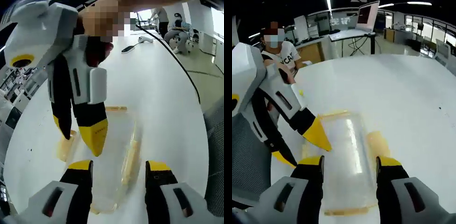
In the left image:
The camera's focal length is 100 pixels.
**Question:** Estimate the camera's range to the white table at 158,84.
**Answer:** About 28.2 centimeters.

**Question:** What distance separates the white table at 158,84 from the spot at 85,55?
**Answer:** Just about 27.1 centimeters.

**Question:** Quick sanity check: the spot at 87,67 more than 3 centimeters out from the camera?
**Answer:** yes

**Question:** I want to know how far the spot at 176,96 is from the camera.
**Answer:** That's 23.3 centimeters.

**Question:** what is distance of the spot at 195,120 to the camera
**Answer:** Approximately 17.5 centimeters.

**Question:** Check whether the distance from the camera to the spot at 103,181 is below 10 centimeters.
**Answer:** no

